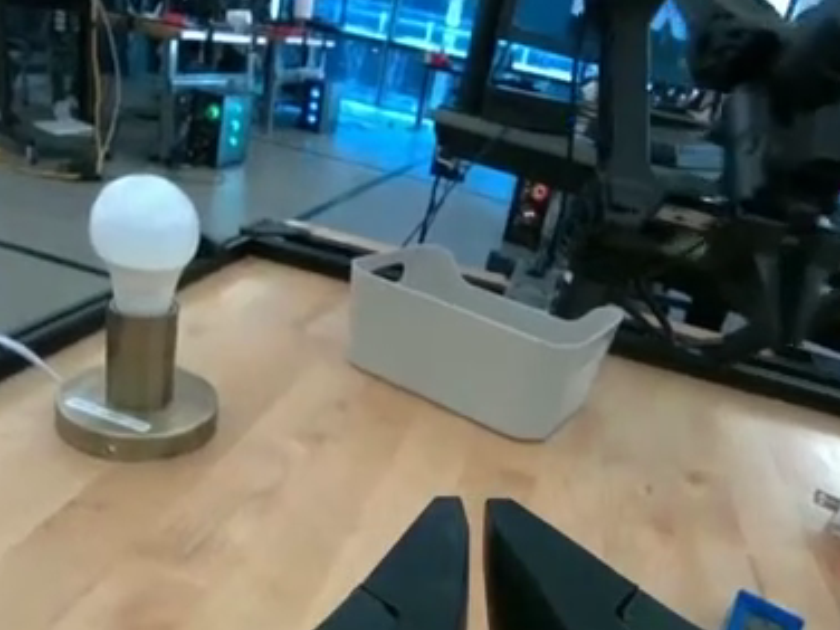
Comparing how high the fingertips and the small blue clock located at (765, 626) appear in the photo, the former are higher.
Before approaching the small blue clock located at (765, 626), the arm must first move 18 centimeters to the right and 19 centimeters down.
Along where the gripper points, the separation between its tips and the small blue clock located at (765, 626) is 22 centimeters.
